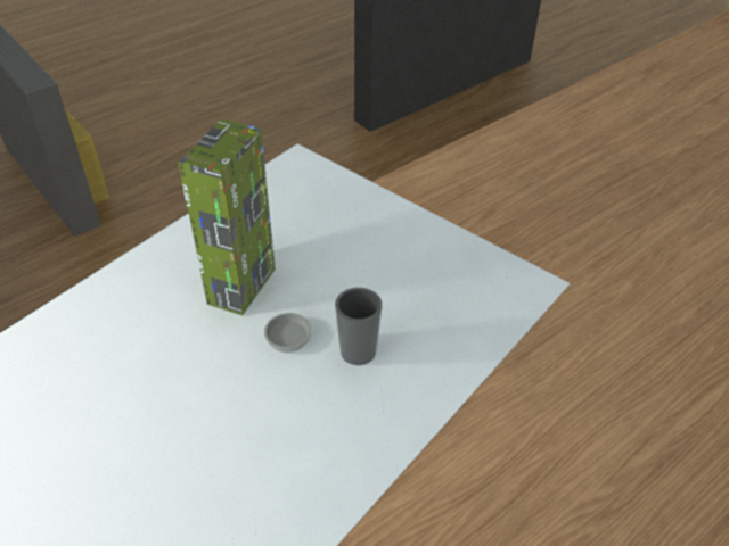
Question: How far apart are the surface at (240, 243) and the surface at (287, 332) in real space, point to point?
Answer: around 11.3 centimetres

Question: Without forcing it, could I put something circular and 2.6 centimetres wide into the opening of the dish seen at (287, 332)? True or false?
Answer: true

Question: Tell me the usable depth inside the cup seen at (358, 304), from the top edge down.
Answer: around 7.3 centimetres

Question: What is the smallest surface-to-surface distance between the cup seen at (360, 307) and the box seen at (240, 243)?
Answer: around 11.6 centimetres

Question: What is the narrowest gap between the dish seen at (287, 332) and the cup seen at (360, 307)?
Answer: around 3.3 centimetres

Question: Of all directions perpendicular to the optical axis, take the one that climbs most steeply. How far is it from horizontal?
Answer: around 46 degrees

